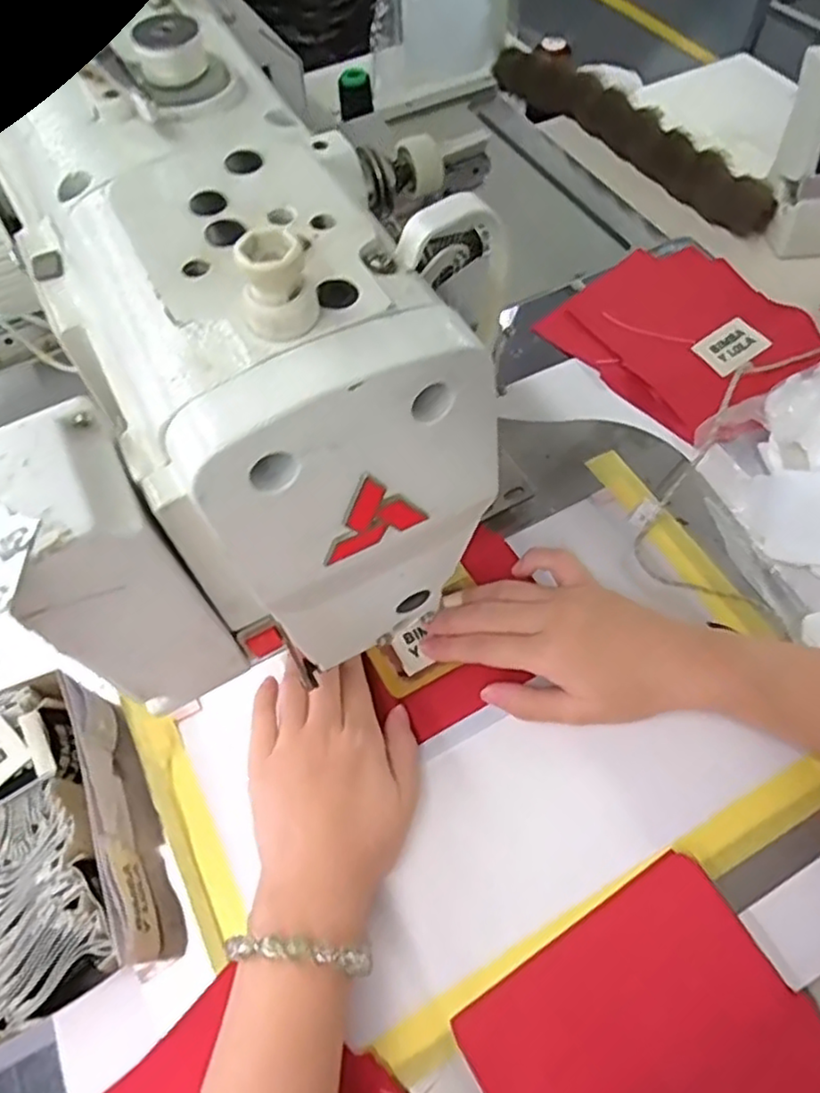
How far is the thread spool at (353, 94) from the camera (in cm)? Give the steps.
Edges: (353, 67), (358, 118)
Physical size ≈ 5.9 cm
Apparent size = sqrt((358 - 353)^2 + (118 - 67)^2) = 51 px
Focal length ≈ 670 px
Depth = focal length * physical size / apparent size = 670 * 5.9 / 51 = 77.5 cm
